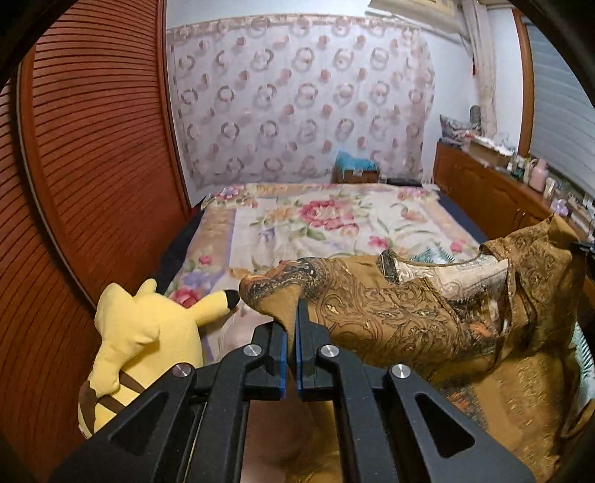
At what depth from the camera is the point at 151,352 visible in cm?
33.8

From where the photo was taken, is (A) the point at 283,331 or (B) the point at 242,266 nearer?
(A) the point at 283,331

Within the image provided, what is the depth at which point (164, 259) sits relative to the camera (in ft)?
2.499

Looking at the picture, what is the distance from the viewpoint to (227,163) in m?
1.866

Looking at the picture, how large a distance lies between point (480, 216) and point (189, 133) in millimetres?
2509

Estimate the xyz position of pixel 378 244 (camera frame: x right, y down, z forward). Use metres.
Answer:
(0.345, -0.022, 0.869)

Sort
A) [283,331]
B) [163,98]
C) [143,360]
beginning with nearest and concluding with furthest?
[283,331]
[143,360]
[163,98]

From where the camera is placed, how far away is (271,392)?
0.215ft

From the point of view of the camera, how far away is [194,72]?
1.348 metres

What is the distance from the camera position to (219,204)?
113.4 cm

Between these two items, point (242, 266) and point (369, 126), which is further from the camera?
point (369, 126)

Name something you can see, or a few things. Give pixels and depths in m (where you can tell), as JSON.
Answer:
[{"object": "yellow plush toy", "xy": [145, 334], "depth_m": 0.319}, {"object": "slatted wooden wardrobe", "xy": [93, 148]}, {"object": "floral bedspread", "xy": [334, 222], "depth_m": 1.015}, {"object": "brown-gold patterned garment", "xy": [402, 308]}]

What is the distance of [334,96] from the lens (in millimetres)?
1561

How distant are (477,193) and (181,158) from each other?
2.542 m

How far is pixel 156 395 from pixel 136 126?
0.899m

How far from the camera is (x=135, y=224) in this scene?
0.660 meters

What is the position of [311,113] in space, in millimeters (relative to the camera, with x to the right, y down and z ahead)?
(169, -1122, 1650)

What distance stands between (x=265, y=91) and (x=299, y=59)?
1.298ft
